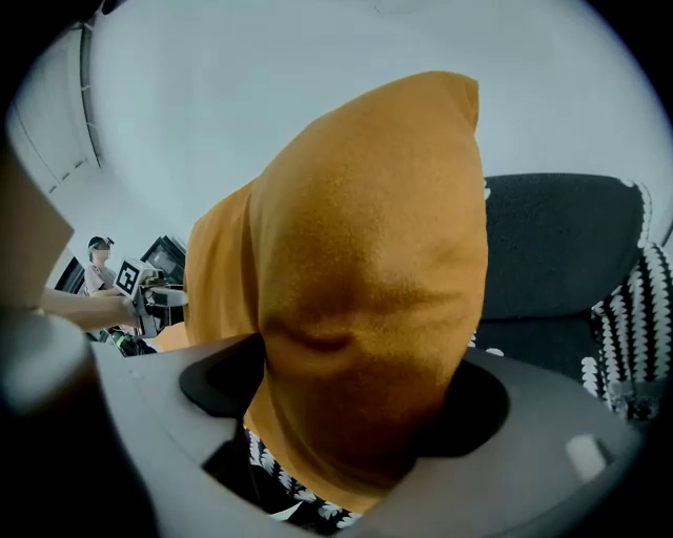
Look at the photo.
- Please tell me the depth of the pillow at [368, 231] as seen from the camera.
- Around 69 millimetres.
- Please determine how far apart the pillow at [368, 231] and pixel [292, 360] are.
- It's about 79 millimetres.
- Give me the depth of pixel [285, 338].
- Somewhere near 85 millimetres.
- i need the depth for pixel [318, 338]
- Its depth is about 76 millimetres.
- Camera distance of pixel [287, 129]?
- It's 248 millimetres away.
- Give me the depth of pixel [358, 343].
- The depth is 67 millimetres.
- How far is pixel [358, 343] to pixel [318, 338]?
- About 21 millimetres, straight-line.
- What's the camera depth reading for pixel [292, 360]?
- Approximately 79 millimetres.
